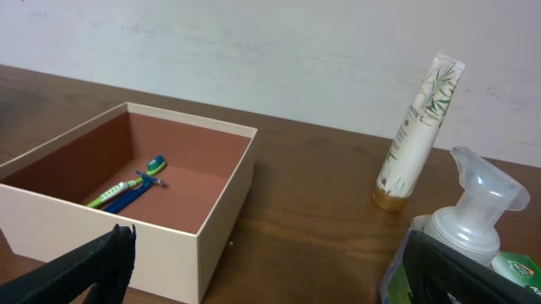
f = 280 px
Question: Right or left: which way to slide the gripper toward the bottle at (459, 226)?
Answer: right

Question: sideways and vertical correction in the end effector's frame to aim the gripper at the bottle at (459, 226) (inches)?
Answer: 5.1 in right and 2.0 in down

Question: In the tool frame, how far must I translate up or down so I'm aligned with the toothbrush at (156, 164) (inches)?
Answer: 4.2 in down

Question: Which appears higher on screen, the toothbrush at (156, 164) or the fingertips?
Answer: the toothbrush at (156, 164)

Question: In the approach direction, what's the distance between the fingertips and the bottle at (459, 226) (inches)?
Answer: around 2.9 in

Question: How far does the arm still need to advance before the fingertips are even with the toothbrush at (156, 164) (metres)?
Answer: around 0.272 m

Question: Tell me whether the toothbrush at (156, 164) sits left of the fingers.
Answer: yes

